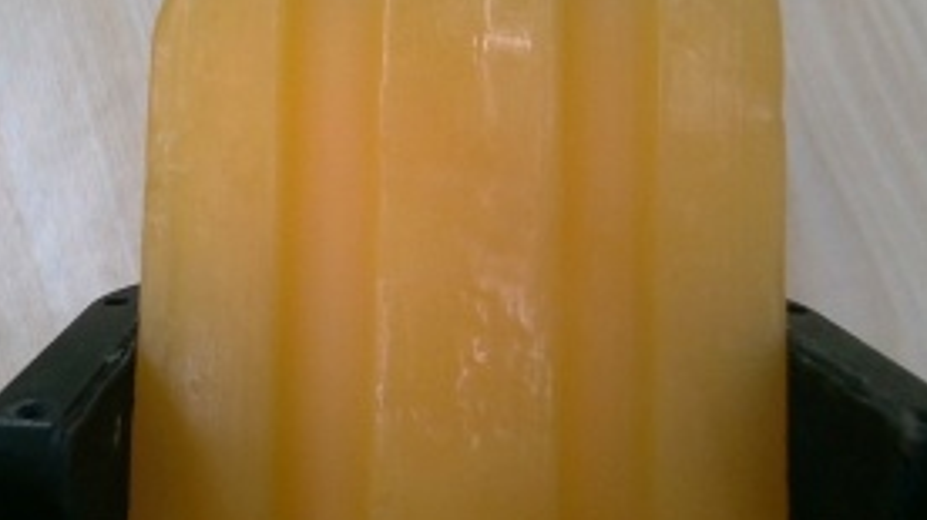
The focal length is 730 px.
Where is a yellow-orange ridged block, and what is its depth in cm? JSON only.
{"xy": [461, 427], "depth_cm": 7.1}
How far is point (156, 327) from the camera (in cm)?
7.5
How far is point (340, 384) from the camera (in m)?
0.073
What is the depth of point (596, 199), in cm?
7.5
